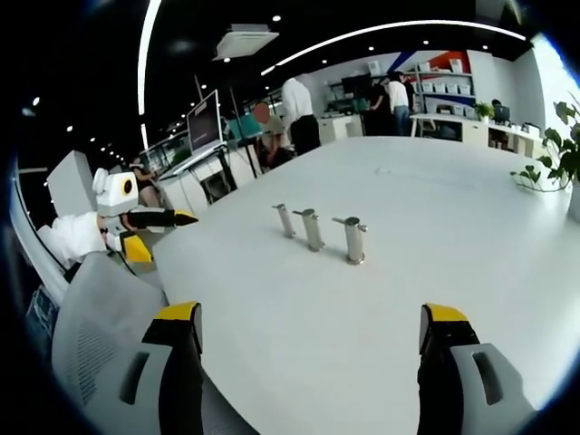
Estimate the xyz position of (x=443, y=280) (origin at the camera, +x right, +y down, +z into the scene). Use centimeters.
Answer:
(17.5, 7.2, 18.2)

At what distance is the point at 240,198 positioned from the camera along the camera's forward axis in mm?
595

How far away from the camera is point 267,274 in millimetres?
276

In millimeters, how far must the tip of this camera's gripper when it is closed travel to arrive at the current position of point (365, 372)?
93

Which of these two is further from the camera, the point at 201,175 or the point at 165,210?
the point at 201,175

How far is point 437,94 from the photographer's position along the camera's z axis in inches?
123.39

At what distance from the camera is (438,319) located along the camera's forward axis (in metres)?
0.071

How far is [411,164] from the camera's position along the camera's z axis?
20.17 inches

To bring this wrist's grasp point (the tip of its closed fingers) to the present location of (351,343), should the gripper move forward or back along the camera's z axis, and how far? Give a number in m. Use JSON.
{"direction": "forward", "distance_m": 0.034}

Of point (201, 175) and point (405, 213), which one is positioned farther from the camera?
point (201, 175)

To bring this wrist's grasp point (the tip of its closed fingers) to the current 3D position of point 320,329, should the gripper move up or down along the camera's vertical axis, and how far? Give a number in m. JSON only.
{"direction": "down", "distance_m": 0.053}

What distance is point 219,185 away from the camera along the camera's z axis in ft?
8.641

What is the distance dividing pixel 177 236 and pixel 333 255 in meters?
0.458

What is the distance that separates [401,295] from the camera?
188 millimetres

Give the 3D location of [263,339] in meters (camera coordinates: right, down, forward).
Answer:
(-0.043, 0.132, 0.184)

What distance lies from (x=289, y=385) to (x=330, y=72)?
6.452 meters

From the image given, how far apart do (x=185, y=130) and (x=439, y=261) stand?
5550mm

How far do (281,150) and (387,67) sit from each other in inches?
187.80

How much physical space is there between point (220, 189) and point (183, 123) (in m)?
3.033

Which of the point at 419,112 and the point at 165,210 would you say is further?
the point at 419,112

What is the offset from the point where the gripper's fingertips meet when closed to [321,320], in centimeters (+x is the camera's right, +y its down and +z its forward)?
(1.7, 4.7, 6.6)

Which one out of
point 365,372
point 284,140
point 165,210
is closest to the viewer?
point 365,372

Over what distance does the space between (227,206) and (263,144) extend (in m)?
1.899

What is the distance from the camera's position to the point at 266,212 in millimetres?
455

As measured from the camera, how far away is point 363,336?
0.162m

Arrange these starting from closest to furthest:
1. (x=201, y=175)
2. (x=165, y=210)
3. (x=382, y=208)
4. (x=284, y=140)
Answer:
(x=165, y=210) < (x=382, y=208) < (x=201, y=175) < (x=284, y=140)

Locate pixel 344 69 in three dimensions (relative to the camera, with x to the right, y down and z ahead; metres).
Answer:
(1.286, -4.560, 4.314)
